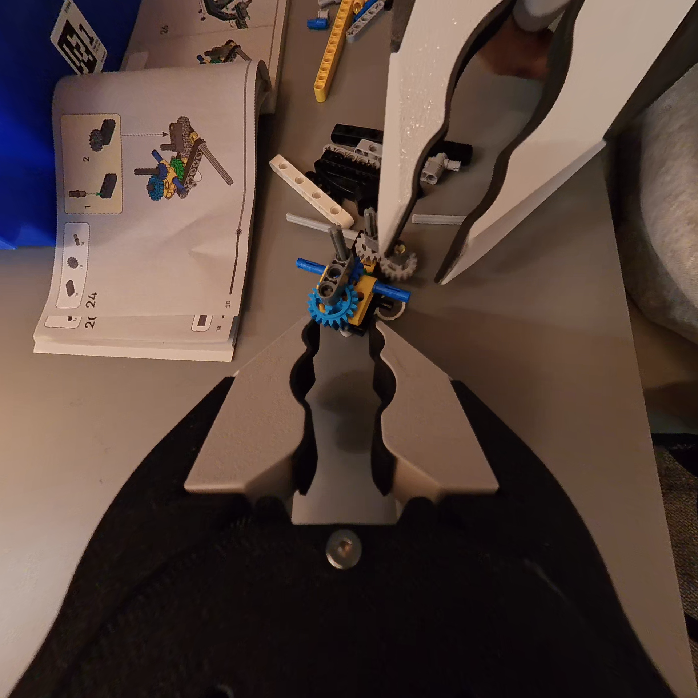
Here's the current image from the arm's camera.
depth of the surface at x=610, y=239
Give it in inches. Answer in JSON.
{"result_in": 6.1}

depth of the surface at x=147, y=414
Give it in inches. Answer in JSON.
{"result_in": 6.2}

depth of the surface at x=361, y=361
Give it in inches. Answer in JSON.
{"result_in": 6.0}

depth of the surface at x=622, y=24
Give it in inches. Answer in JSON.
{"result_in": 3.0}

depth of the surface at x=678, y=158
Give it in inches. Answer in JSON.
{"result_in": 5.4}

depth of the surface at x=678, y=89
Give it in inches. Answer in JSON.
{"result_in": 5.6}

